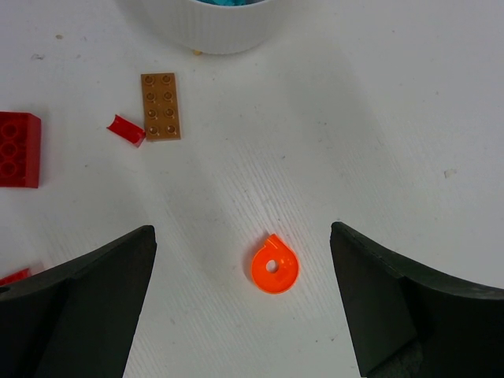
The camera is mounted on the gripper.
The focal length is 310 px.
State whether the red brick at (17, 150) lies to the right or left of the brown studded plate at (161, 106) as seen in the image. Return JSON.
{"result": "left"}
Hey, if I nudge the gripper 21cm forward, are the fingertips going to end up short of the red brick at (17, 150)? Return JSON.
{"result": false}
